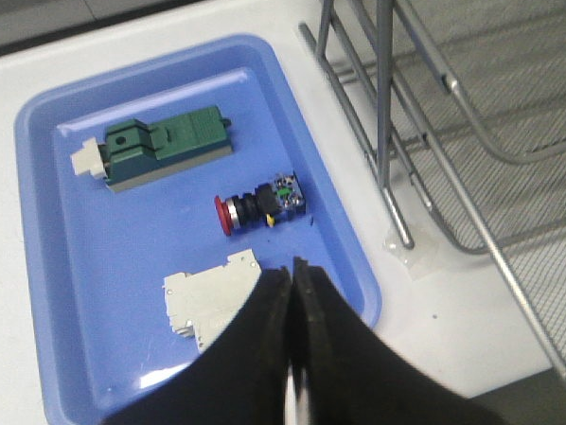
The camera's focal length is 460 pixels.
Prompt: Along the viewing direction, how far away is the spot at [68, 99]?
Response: Roughly 45.8 centimetres.

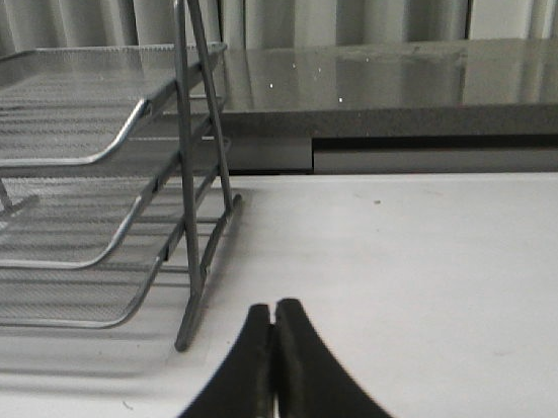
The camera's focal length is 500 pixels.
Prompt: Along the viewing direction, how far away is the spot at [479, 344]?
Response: Roughly 39.1 centimetres.

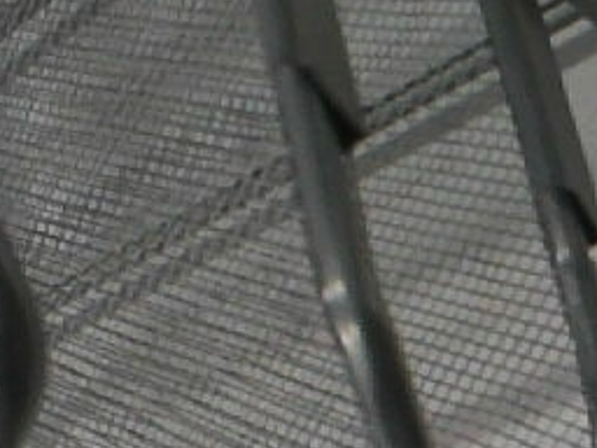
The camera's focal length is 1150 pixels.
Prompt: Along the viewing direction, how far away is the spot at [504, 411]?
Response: Roughly 26.5 centimetres.

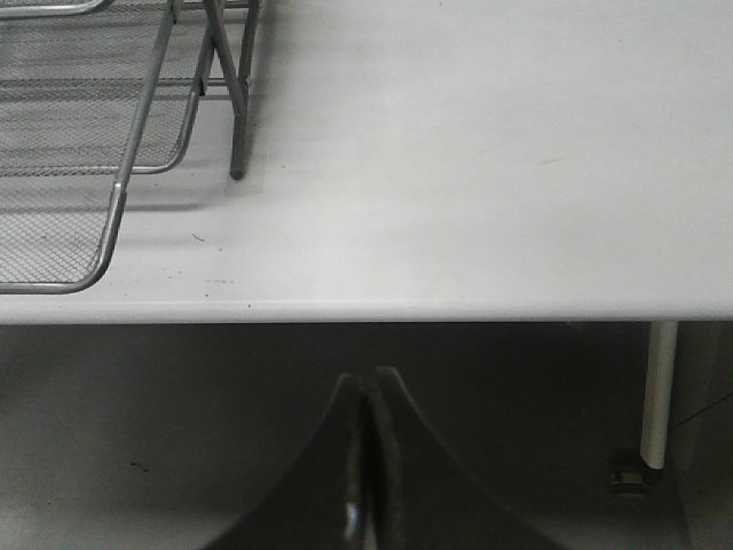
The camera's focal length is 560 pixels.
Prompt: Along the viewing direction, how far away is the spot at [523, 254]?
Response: Roughly 40.2 centimetres.

